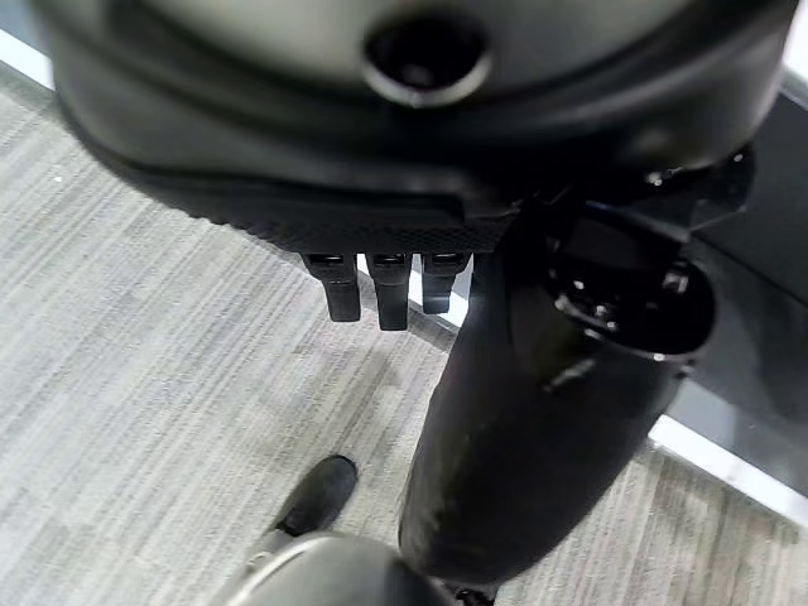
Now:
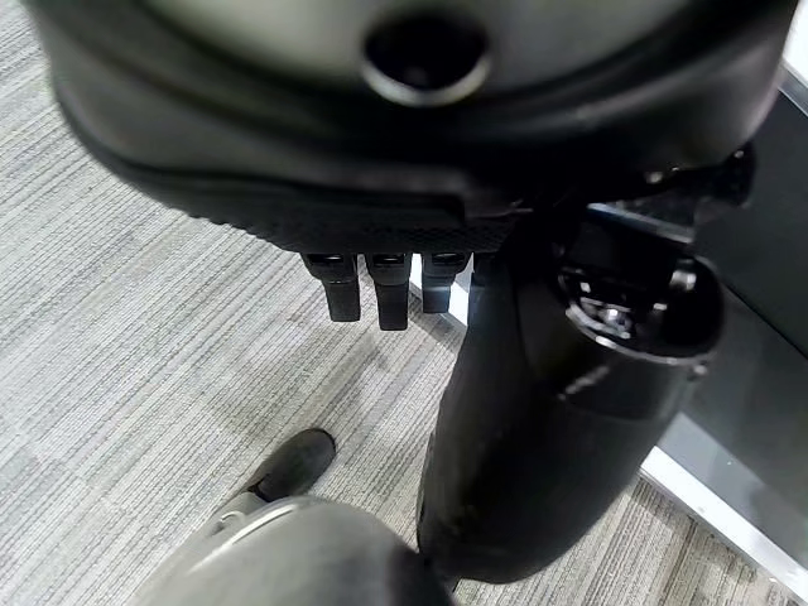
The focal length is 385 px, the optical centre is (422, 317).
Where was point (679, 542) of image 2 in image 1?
[716, 514]
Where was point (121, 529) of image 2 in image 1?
[157, 584]
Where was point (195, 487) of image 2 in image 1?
[224, 532]
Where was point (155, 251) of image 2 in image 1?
[155, 307]
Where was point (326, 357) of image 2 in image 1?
[335, 384]
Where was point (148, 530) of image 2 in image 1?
[184, 582]
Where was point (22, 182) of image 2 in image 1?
[18, 260]
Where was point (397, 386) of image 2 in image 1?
[409, 402]
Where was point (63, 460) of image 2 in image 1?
[92, 524]
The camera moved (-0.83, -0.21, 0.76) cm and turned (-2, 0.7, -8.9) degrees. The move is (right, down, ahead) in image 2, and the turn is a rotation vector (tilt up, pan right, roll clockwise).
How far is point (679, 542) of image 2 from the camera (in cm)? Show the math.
In image 1: (716, 514)
Lens distortion: small
Corrected for the turn = (716, 514) rotated by (2, -0.7, 8.9) degrees = (671, 537)
Shift in x = 671 - 679 = -8 px, too small to triangulate
Depth ~ 62.1 cm
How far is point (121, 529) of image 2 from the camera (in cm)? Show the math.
In image 1: (157, 584)
Lens distortion: small
Corrected for the turn = (157, 584) rotated by (2, -0.7, 8.9) degrees = (119, 523)
Shift in y = 523 - 529 = -6 px, too small to triangulate
Depth ~ 50.9 cm
